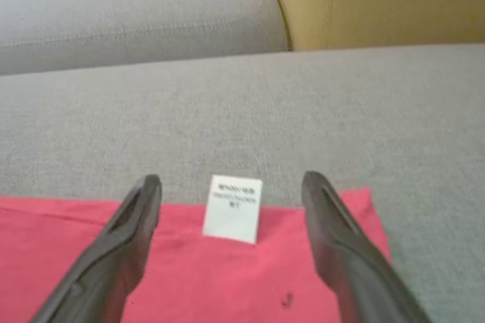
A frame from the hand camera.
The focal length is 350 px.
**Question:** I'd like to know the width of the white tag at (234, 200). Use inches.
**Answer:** 1.1 in.

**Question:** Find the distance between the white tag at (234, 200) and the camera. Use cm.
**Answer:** 18.9 cm.

